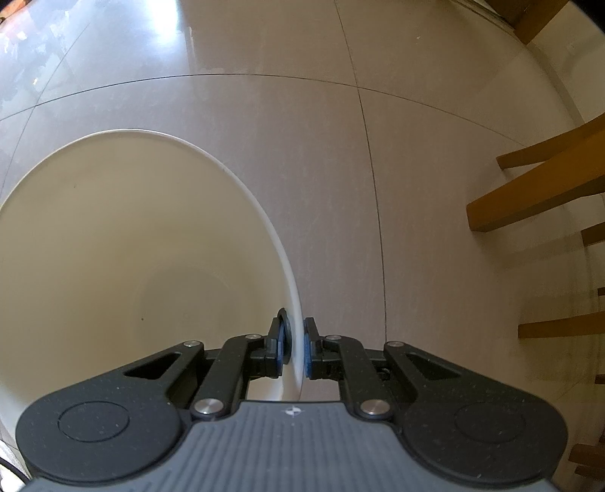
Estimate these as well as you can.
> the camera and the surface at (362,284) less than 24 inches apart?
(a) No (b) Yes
b
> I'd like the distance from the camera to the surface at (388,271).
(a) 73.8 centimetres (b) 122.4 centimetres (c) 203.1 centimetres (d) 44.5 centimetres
d
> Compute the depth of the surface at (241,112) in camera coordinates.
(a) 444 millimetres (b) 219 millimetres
a
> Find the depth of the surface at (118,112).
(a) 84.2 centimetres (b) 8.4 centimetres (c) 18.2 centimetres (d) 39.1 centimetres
d
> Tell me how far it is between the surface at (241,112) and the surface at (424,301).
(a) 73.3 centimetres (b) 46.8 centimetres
b
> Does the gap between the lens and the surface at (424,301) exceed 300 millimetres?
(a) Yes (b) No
a
